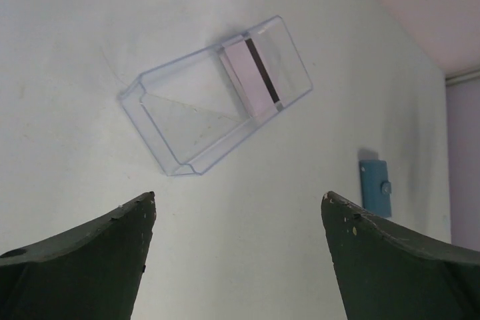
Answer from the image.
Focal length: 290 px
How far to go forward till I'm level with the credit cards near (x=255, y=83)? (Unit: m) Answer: 0.220 m
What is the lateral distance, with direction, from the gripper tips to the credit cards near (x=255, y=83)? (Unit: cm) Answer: right: 2.1 cm
